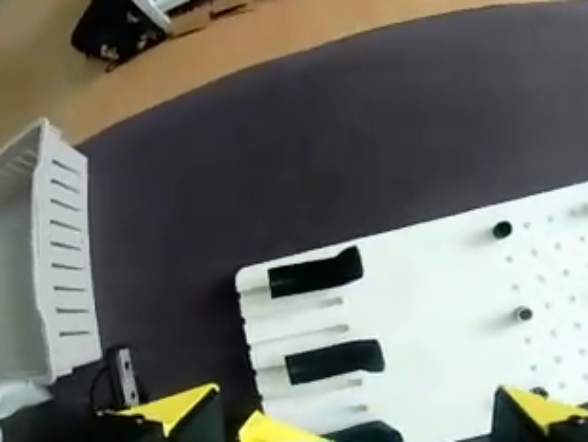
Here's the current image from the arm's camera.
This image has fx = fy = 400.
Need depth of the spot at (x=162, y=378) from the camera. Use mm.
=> 321 millimetres
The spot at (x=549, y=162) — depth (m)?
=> 0.26 metres
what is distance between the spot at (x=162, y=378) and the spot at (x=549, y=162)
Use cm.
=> 36 centimetres
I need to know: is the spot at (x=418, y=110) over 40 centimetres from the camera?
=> no
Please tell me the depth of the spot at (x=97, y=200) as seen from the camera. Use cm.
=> 39 centimetres
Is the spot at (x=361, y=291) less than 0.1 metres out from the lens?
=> no
